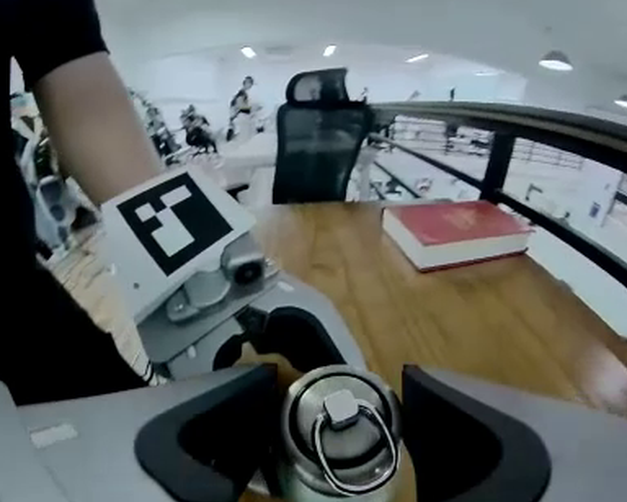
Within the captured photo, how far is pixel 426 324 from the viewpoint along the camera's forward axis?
27.4 cm

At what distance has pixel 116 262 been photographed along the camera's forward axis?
112 mm

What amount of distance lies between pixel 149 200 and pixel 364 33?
4934mm

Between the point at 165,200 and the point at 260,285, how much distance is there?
0.260 ft

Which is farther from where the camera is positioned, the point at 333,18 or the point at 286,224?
the point at 333,18

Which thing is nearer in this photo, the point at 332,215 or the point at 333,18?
the point at 332,215

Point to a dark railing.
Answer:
(611, 143)

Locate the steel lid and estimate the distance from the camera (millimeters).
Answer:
(338,437), 83 millimeters

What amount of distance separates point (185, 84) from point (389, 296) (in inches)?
202.28

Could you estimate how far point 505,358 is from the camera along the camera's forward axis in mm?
215

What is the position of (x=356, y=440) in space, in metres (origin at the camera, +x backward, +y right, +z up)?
(-0.079, 0.015, -0.072)

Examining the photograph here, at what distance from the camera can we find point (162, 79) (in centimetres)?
355.7

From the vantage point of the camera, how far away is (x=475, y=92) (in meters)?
3.998

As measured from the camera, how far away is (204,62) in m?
3.572

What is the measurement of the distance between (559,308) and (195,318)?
0.453 m

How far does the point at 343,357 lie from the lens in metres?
0.154

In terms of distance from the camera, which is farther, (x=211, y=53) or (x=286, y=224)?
(x=211, y=53)

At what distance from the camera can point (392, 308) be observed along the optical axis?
0.304m

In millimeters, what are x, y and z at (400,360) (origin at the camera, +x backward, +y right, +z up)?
(-237, 91, -117)
